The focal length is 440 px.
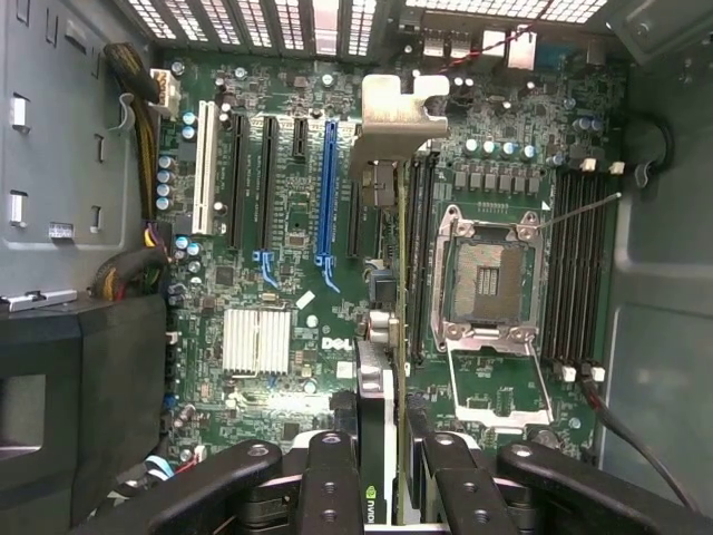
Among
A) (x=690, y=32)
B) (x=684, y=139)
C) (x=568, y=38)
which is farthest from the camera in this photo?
(x=568, y=38)

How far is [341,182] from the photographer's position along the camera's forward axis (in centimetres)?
30.0

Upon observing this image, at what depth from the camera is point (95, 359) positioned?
19.5 centimetres

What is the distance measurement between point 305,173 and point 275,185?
2.2 cm

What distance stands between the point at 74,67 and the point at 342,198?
16.4 centimetres

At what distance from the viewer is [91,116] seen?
0.745ft

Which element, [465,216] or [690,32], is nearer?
[690,32]

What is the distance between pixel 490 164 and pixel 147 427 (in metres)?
0.28

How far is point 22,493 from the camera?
17.2 cm

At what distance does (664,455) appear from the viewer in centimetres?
25.8

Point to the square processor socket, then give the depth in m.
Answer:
(490, 280), 0.310 m

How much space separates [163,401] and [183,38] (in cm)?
24.1

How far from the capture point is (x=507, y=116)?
306 millimetres

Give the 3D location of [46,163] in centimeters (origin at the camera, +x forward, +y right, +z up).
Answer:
(19.4, -13.8, 4.9)

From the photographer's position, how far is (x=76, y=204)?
219mm

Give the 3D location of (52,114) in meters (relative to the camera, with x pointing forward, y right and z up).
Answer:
(0.196, -0.137, 0.072)

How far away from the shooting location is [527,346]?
30.4 cm

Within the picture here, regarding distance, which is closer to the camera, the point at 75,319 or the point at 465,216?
the point at 75,319
